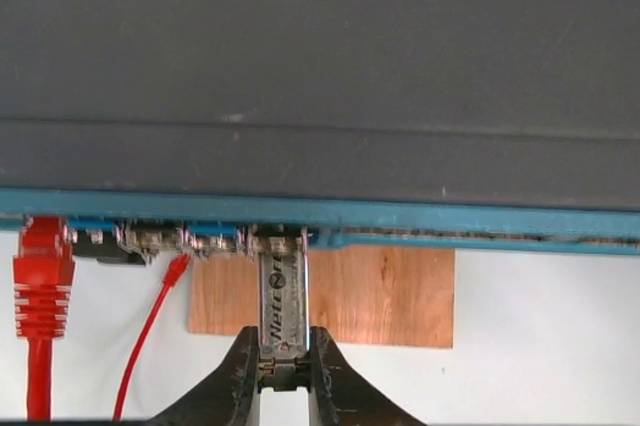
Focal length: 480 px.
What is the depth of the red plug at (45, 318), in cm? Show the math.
Real span ≈ 1.2 cm
Opposite edges: (16, 318), (65, 318)
Span in the image = 65 - 16 = 49 px
Depth = focal length · real span / span in the image = 480 · 1.2 / 49 = 11.8 cm
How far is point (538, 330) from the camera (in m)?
0.40
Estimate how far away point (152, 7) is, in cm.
10.8
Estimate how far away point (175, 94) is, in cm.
10.6
